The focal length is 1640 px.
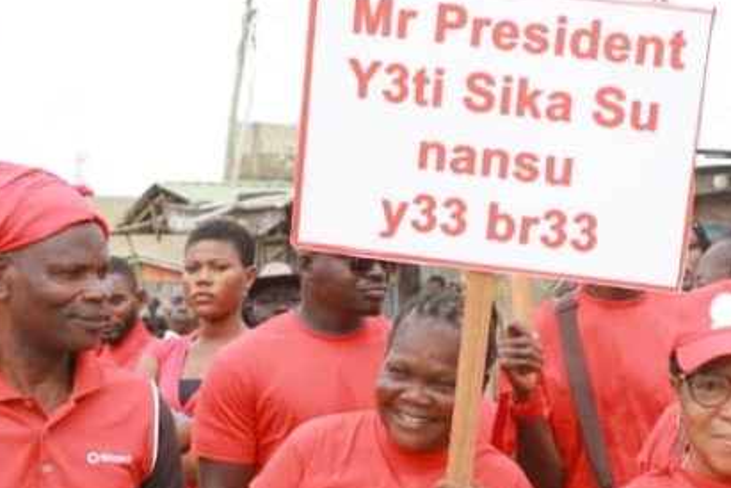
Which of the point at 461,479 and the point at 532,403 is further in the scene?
the point at 532,403

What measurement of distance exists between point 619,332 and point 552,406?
32 centimetres

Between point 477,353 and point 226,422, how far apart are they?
1.50 meters

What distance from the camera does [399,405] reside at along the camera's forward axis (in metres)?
3.78

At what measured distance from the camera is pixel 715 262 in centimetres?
416

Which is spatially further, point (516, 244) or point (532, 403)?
point (532, 403)

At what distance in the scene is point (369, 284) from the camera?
4.89 metres

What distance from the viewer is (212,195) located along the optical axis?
27.3 m

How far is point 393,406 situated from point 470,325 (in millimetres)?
381

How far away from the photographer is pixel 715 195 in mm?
18435

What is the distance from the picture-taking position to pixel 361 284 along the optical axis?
16.0ft

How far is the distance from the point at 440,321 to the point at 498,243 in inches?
14.1

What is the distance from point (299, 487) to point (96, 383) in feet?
1.78

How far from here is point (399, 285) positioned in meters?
21.6

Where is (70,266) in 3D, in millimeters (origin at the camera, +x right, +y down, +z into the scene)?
(-601, 47, 3412)

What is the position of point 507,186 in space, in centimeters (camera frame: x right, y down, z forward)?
(31, -13, 360)

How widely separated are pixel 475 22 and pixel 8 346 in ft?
3.98

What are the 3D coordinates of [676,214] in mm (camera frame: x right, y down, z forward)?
(679, -65, 3558)

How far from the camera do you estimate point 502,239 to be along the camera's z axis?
358 centimetres

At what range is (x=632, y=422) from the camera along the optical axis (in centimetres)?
517

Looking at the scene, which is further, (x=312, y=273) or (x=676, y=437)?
(x=312, y=273)
